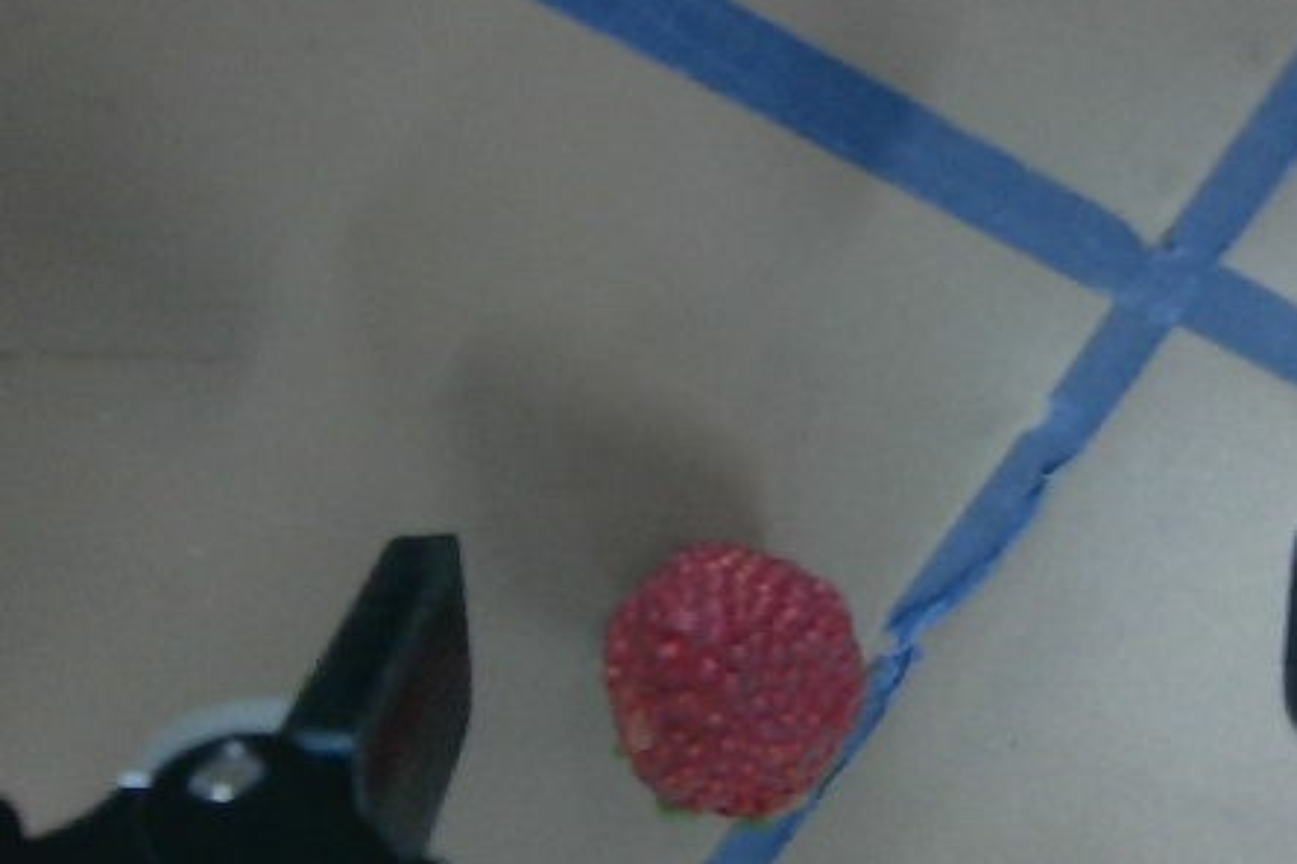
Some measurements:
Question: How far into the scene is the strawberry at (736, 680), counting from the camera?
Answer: approximately 0.15 m

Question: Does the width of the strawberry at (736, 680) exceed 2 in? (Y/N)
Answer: N

